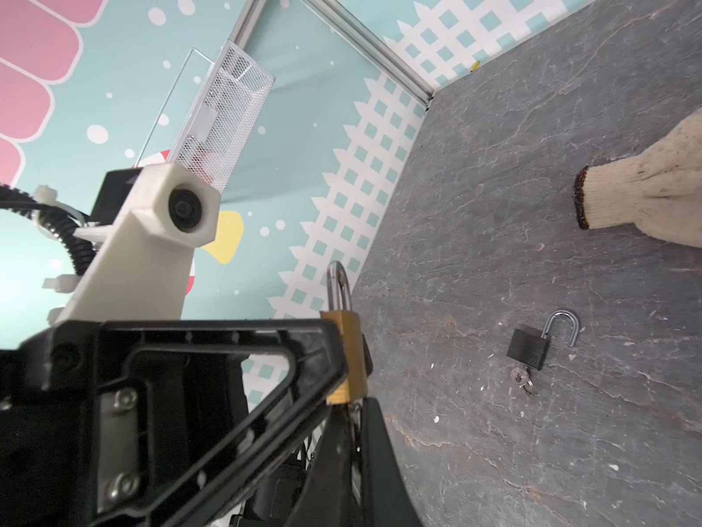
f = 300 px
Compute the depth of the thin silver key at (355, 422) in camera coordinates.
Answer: 8.6 cm
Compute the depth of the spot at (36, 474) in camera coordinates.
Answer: 8.7 cm
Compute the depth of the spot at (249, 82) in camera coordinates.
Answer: 47.4 cm
